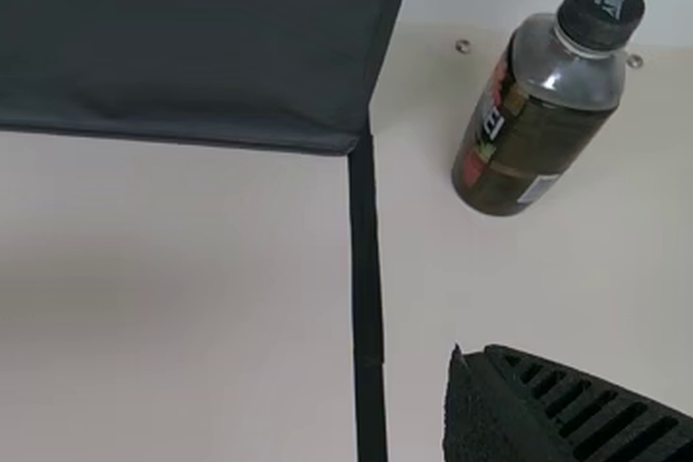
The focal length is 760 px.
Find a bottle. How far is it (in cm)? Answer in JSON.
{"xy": [558, 80], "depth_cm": 42.4}
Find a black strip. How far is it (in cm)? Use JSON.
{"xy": [361, 167], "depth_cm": 54.1}
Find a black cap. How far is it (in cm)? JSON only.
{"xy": [601, 12], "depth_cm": 39.6}
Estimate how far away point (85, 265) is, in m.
0.490
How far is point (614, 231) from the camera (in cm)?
53.0
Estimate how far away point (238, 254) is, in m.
0.502
